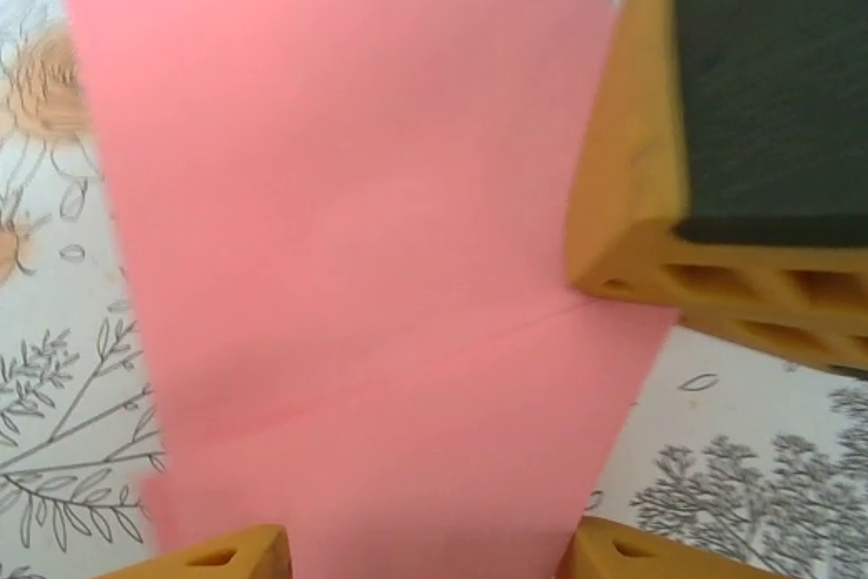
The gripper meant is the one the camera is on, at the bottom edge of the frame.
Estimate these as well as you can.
Operator: i need the depth for the creased paper near <351, 243>
Give it in inches. Tell me briefly.
Robot: 5.5 inches.
Operator: Check whether the end effector's approach axis comes within 0.51 inches of the creased paper near <351, 243>. (yes/no)
Robot: No
